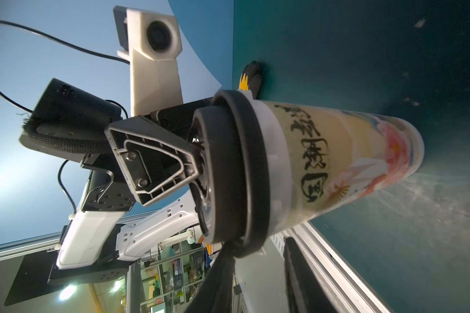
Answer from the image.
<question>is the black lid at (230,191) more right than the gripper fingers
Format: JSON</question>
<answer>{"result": false}</answer>
